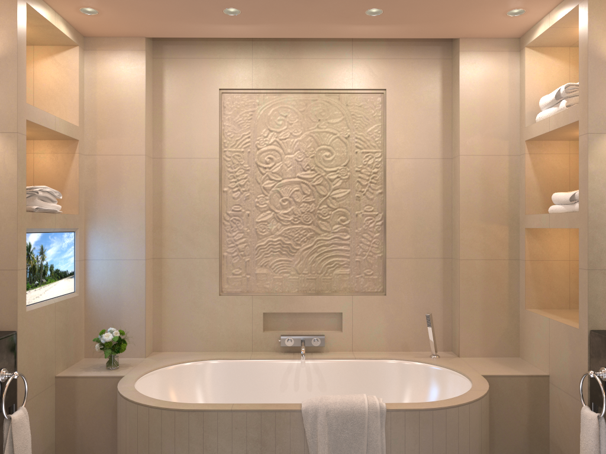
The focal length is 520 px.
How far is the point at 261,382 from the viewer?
3.15m

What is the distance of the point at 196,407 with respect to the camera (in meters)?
2.33

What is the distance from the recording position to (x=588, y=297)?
8.07ft

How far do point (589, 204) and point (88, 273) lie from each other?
278 cm

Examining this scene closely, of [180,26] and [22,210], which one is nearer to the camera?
[22,210]

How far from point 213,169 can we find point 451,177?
1529mm

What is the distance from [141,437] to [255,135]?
1895 millimetres

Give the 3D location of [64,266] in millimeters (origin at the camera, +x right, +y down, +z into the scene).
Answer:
(-1350, 226, 2967)

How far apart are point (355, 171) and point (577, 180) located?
133 cm

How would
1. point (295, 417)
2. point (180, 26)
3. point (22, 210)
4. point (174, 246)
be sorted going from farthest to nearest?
point (174, 246) → point (180, 26) → point (22, 210) → point (295, 417)

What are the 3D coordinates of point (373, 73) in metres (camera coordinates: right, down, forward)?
(0.45, -0.98, 3.36)

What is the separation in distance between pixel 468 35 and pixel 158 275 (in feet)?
7.98

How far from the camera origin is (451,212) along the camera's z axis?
337cm

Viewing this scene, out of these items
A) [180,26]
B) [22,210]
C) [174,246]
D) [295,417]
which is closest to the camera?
[295,417]

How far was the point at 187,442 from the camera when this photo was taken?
2301 mm

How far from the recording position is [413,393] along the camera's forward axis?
309 cm

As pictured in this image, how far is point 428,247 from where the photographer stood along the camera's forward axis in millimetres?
3364

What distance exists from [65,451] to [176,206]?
1515mm

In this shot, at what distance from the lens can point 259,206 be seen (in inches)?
133

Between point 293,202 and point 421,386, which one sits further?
point 293,202

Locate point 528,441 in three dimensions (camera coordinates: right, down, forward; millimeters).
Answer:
(1217, 1163, 2837)

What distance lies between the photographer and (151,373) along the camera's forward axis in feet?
9.60
